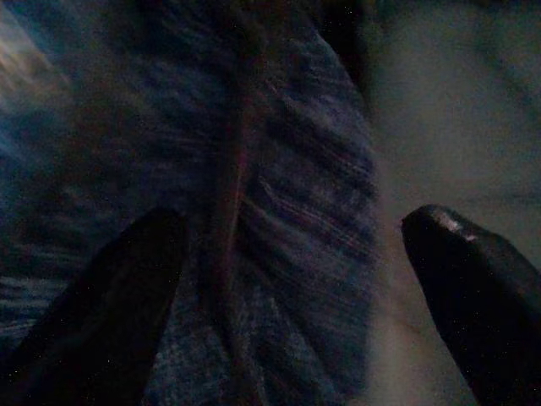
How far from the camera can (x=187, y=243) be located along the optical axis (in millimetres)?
99

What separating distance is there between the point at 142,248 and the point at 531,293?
0.08 m

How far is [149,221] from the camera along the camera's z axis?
0.09 m

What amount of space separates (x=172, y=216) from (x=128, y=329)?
0.117 feet

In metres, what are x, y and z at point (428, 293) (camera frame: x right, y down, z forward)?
(0.041, 0.025, 0.088)

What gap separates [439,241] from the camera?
0.271 feet

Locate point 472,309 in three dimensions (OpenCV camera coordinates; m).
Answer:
(0.042, 0.023, 0.071)

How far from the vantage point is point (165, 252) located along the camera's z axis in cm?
8.6

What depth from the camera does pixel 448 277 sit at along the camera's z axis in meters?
0.08

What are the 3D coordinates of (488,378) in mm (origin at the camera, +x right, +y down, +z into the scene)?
(42, 35, 66)

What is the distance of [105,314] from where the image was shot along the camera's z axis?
60 mm

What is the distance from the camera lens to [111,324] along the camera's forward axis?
2.39 inches

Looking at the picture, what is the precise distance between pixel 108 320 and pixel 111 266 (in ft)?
0.04

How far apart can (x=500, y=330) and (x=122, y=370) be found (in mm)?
71

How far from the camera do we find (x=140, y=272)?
72 millimetres

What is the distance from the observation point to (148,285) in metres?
0.07
